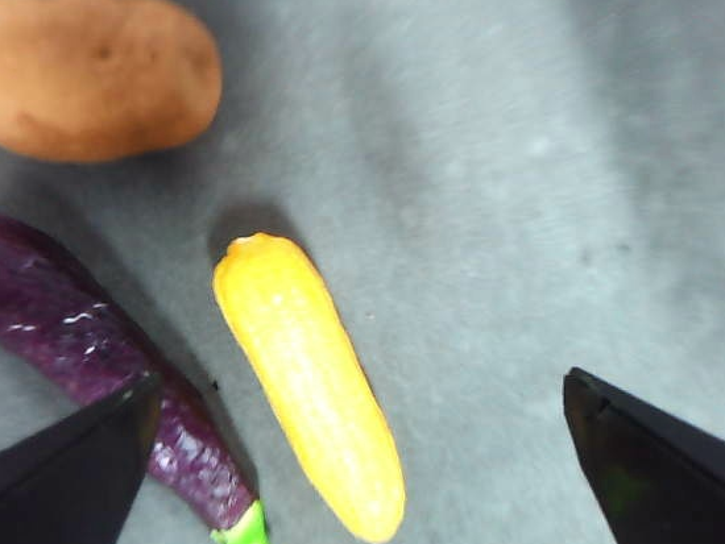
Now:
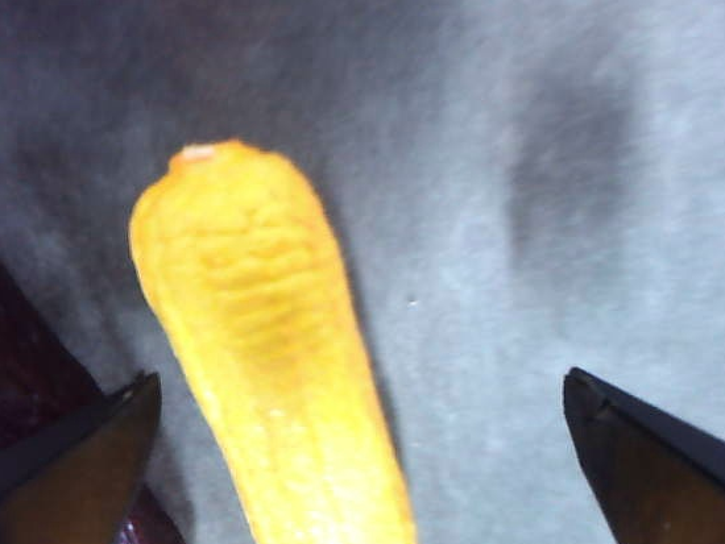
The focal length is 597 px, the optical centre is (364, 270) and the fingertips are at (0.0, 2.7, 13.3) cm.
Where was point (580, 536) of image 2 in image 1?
[505, 456]
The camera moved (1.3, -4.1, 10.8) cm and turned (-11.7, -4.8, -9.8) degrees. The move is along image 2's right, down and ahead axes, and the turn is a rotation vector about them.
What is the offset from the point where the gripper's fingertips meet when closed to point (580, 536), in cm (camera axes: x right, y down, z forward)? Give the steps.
In image 1: (505, 456)
Lens distortion: small
Without the rotation = (505, 456) rotated by (11.7, 4.8, 9.8) degrees = (528, 356)
Disparity in y = 356 − 536 = -180 px
Pixels from centre = 356 − 270 = 86 px
Depth = (focal length × move down − pixels from centre × move ahead) ÷ disparity = (597 × (-4.1) − 86 × 10.8) ÷ (-180) = (-2447.7 − 928.8) ÷ (-180) = -3376.5 ÷ (-180) = 18.8 cm
Right of the camera = (x − centre x) × depth ÷ focal length = (580 − 364) × 18.8 ÷ 597 = 6.8 cm
Down from the camera = (y − centre y) × depth ÷ focal length = (536 − 270) × 18.8 ÷ 597 = 8.4 cm
From the fingertips = (right, down, depth) − fingertips = (6.8, 8.4, 18.8) − (0.0, 2.7, 13.3) = (6.8, 5.7, 5.5) cm
Between the fingers? no
